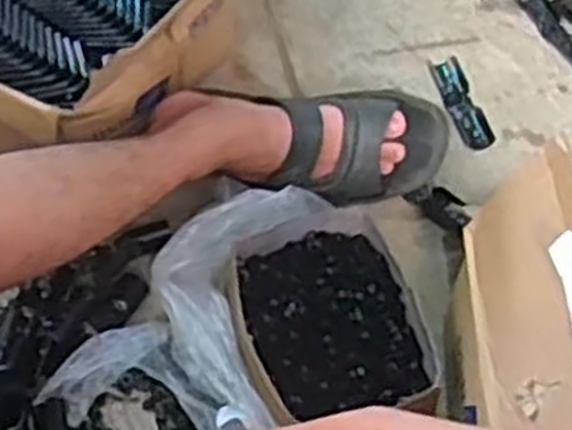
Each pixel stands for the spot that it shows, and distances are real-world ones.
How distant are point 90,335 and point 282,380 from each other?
0.175 meters

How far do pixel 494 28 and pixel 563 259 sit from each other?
0.542 m

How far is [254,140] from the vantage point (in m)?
0.933

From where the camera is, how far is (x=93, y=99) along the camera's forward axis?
36.67 inches

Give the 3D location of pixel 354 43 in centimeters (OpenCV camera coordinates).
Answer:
(7.9, -19.8, 117.6)

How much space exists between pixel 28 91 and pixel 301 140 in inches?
10.52

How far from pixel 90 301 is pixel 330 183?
0.839 feet

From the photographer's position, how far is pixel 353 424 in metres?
0.276

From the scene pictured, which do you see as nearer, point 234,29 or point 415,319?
point 415,319

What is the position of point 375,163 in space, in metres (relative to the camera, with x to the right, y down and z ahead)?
(0.086, -0.049, 0.975)

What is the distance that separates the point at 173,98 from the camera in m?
0.973

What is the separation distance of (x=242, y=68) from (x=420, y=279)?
1.033ft

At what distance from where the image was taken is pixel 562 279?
0.723 m

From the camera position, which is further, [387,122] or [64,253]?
[387,122]

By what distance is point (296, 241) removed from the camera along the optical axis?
3.018ft

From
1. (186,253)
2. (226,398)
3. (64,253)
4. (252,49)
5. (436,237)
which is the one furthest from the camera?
(252,49)

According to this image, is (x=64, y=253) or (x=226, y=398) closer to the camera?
(x=64, y=253)

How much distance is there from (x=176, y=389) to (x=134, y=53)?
312mm

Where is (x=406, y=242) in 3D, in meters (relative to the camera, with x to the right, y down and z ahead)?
(0.122, 0.028, 1.034)

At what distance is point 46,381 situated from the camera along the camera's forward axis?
0.861 m

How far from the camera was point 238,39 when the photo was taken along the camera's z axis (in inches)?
44.82

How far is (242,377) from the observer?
82.9cm

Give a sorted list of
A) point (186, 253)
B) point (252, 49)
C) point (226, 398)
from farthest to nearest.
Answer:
point (252, 49), point (186, 253), point (226, 398)
